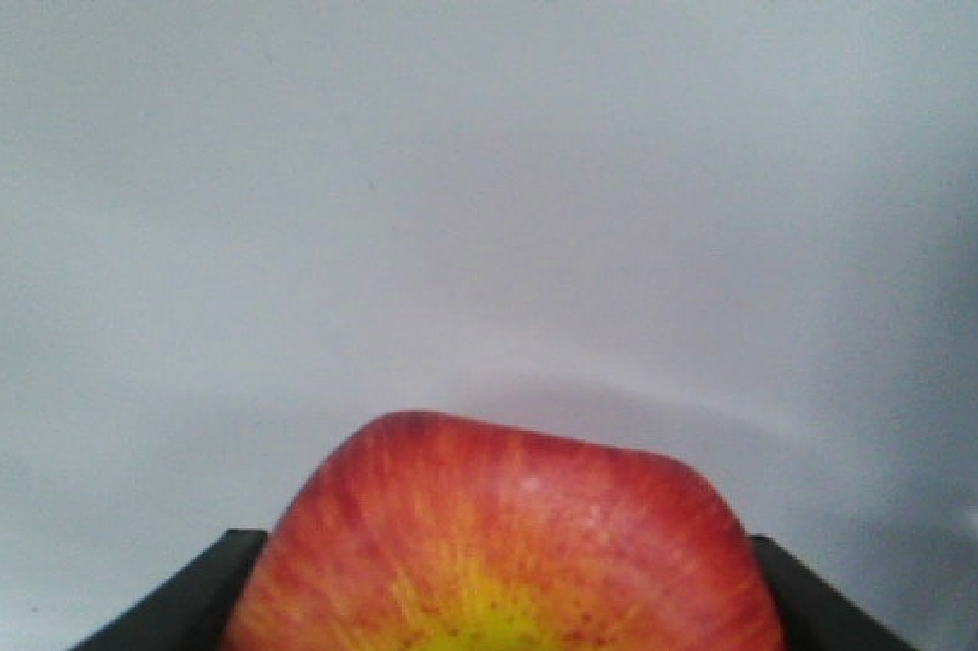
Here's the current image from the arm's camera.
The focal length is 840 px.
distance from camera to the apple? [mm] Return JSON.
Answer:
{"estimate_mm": 87}
